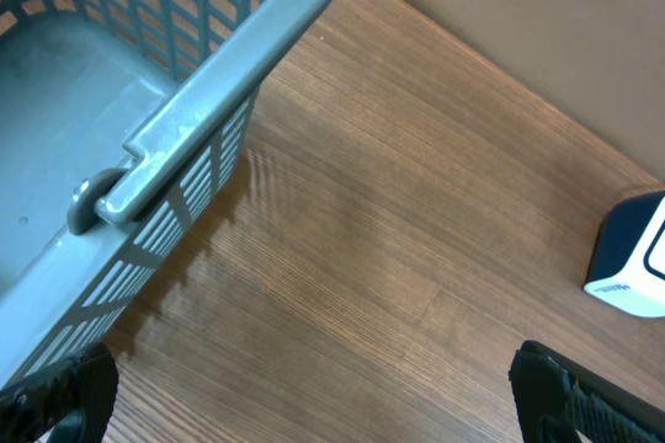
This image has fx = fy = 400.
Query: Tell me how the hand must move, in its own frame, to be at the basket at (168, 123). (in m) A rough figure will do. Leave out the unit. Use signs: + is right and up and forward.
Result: [-0.04, 0.05, 0.04]
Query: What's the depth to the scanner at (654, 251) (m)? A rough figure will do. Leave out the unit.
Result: 0.39
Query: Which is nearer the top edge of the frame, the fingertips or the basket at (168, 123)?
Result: the basket at (168, 123)
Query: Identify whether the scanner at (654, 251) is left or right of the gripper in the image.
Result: right
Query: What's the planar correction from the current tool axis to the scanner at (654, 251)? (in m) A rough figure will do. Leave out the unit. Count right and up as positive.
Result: [0.34, -0.13]
